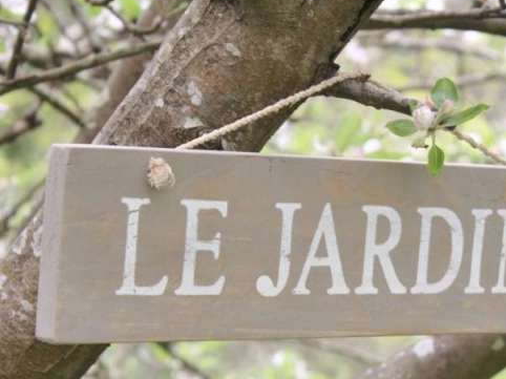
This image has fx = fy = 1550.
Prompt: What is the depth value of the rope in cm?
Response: approx. 99 centimeters

